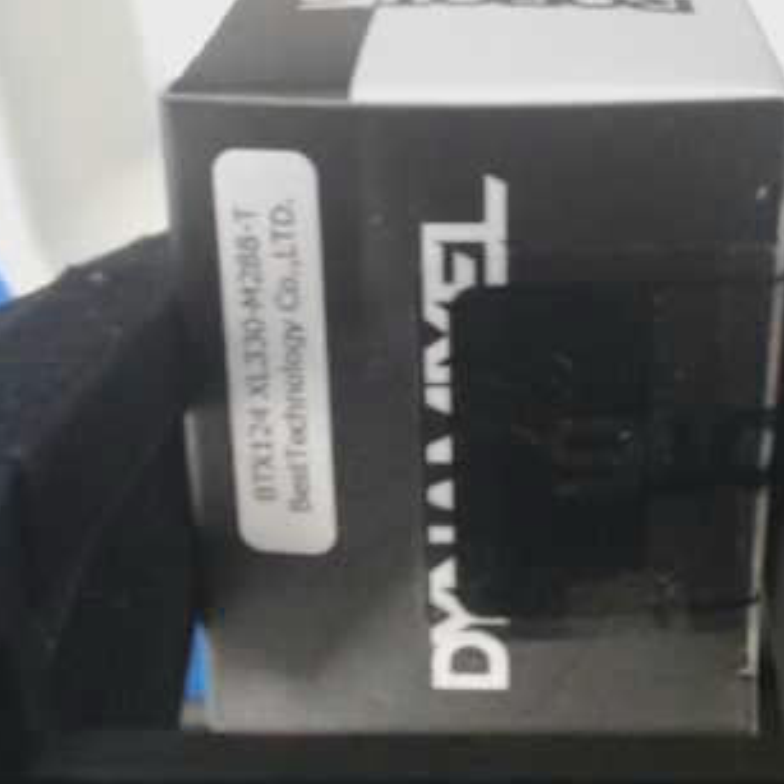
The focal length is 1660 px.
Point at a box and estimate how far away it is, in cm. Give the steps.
Position in the image: (476, 187)
Endpoints: (191, 340), (778, 343)
Size in pixels = √((778 − 191)² + (343 − 340)²) = 587 px
True size ≈ 4.4 cm
Depth = focal length × true size ÷ size in pixels = 1660 × 4.4 ÷ 587 = 12.4 cm
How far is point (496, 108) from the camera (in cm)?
11.6
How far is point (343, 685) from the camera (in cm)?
13.8
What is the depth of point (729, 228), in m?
0.118
